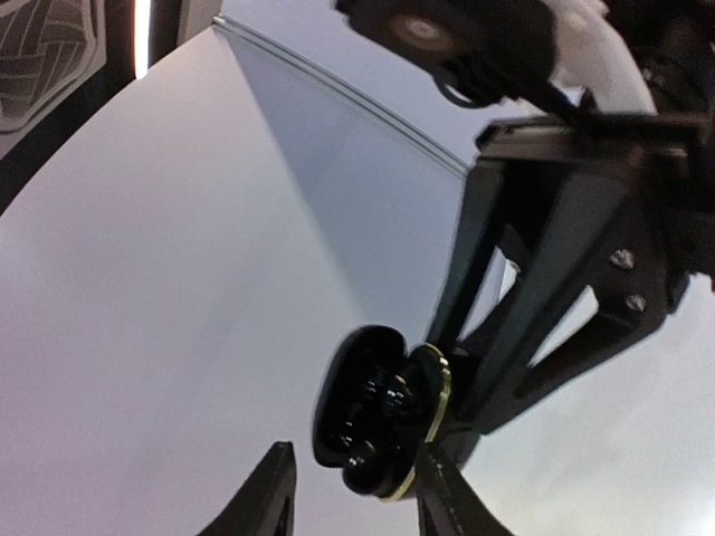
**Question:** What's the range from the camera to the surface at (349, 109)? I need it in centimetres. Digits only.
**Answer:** 86.4

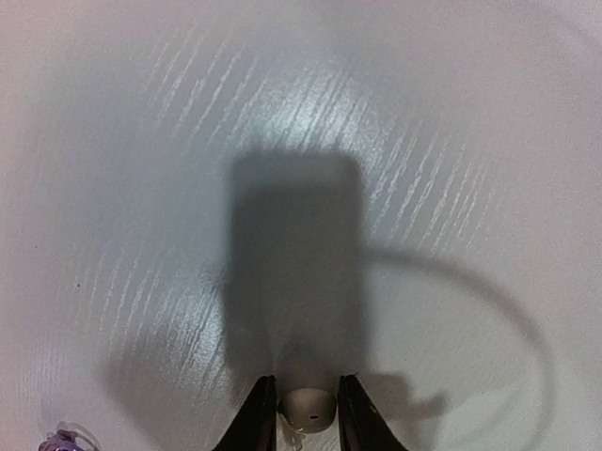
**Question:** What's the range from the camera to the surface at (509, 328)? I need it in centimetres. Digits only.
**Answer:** 9.1

